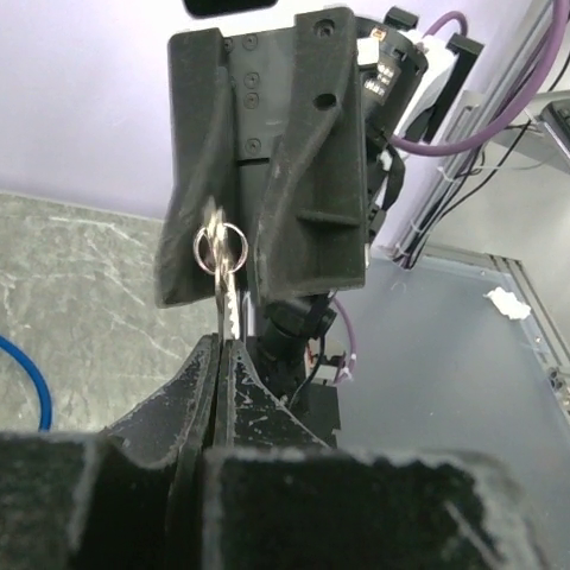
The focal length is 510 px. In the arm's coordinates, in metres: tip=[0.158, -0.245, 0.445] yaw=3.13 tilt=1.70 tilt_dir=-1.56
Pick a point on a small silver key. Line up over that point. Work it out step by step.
Small silver key: pixel (225, 297)
Going straight down, the gripper lands: below the image
Offset right in the image ~ 0.000 m
Offset up in the image ~ 0.019 m
Image right, in the arm's axes = (cos(yaw), sin(yaw)) = (cos(3.13), sin(3.13)) = (-1.000, 0.012)
Image up, in the arm's axes = (-sin(yaw), cos(yaw)) = (-0.012, -1.000)
Move = offset right * image right + offset up * image up = 0.000 * (-1.000, 0.012) + 0.019 * (-0.012, -1.000) = (0.000, -0.019) m
Goal = tip + move = (0.158, -0.245) + (0.000, -0.019) = (0.158, -0.264) m
Distance to move = sqrt(0.000**2 + (-0.019)**2) = 0.019 m
Lined up before moving (within 0.02 m)? 0.019 < 0.02, so yes
